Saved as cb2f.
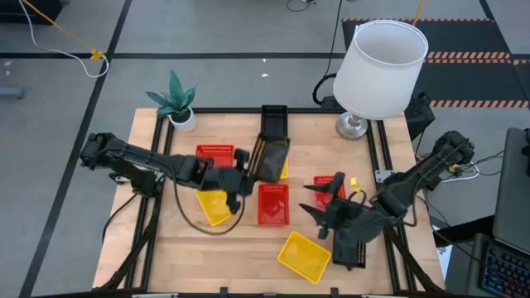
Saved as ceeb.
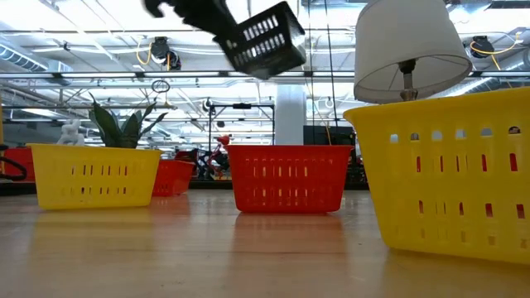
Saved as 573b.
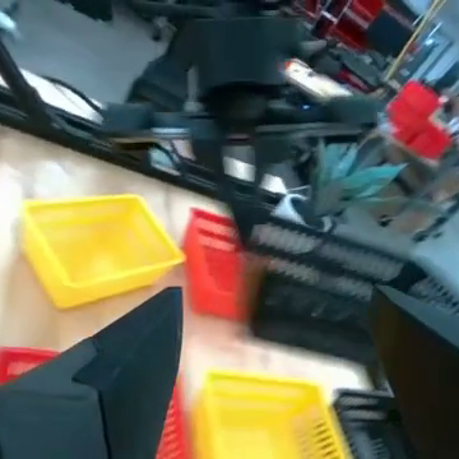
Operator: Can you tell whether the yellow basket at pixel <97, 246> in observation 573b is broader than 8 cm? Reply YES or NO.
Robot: YES
